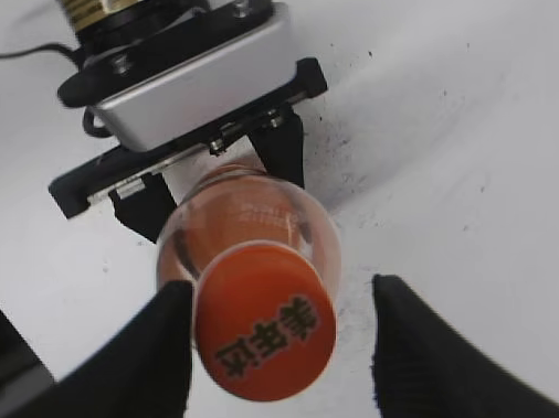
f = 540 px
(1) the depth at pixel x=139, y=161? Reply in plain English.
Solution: The depth of pixel x=139, y=161 is 25.4 cm.
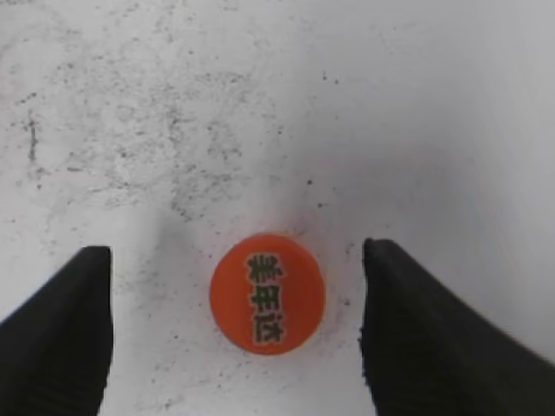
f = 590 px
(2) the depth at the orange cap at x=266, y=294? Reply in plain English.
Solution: The depth of the orange cap at x=266, y=294 is 14.6 cm.
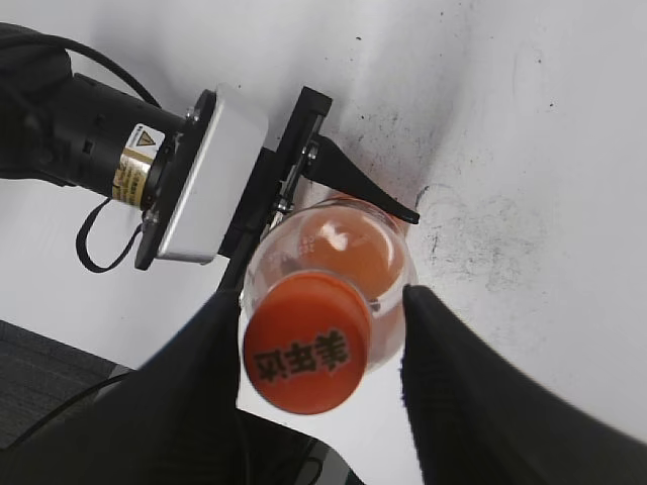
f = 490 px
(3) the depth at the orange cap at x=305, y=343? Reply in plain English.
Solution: The depth of the orange cap at x=305, y=343 is 11.0 cm.
